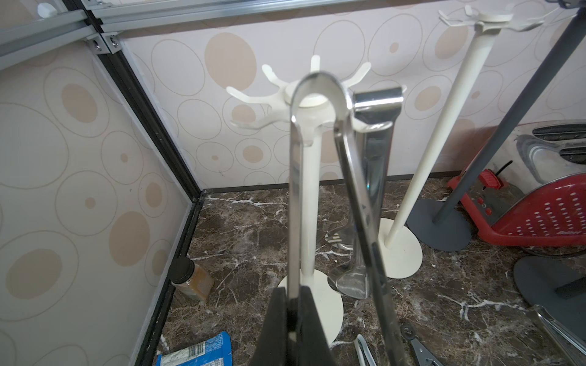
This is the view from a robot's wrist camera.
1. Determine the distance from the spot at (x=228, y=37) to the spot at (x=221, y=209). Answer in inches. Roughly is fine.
about 16 in
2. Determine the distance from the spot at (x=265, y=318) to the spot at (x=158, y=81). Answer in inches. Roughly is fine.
about 21 in
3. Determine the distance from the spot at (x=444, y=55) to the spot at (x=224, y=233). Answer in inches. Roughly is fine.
about 25 in
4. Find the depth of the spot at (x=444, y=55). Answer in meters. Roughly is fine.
about 0.43 m
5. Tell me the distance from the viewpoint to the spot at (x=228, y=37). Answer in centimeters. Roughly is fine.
about 39 cm
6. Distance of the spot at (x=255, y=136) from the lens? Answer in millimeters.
about 549 mm
